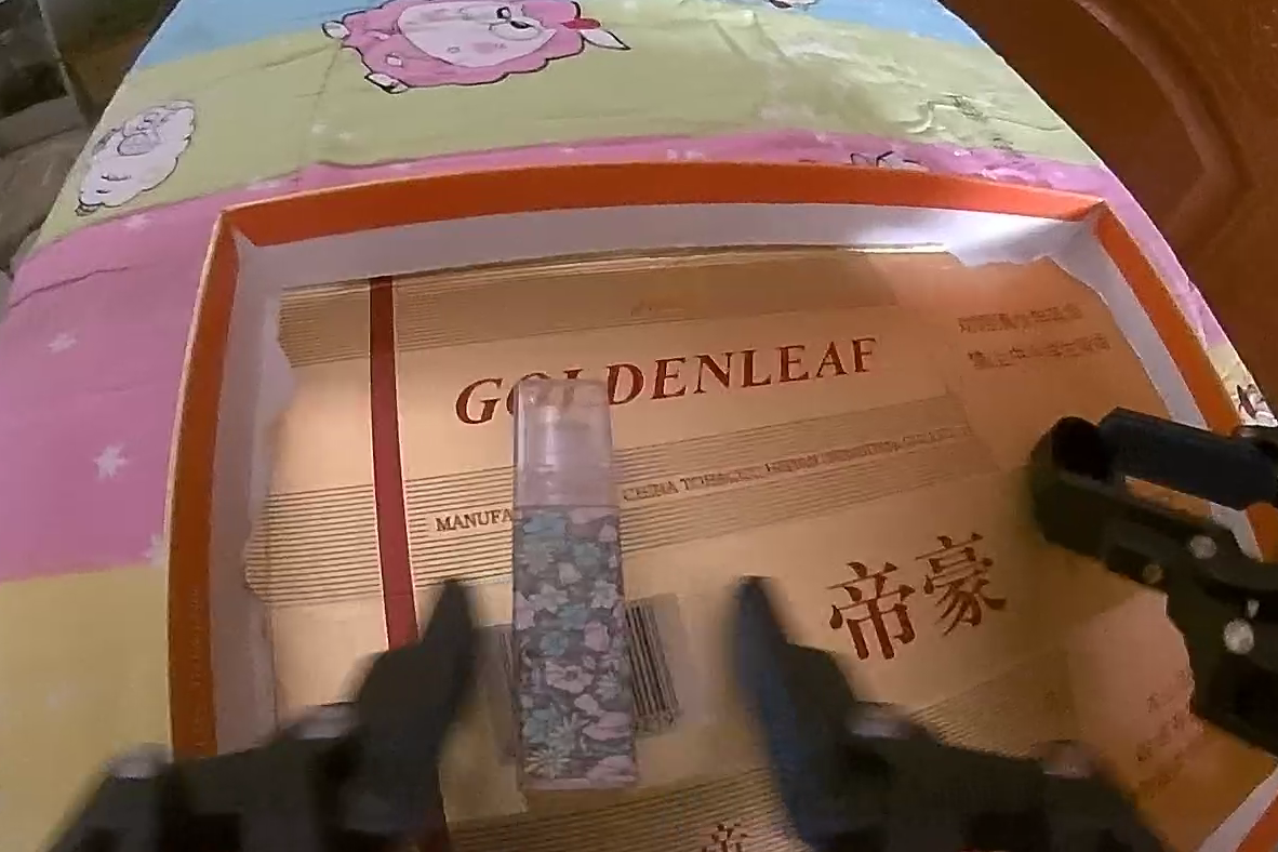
Operator: Compared with 3.3 centimeters, is the slim spray bottle at 568,587 narrower? Return a boolean.
Robot: True
Operator: what's the camera-frame offset from the slim spray bottle at 568,587 to the orange-rimmed box at 670,184 (left/right, up/down, forward/back)? Report lengths in centimeters. No need to be exact.
Robot: 2 centimeters to the right; 9 centimeters up; 6 centimeters forward
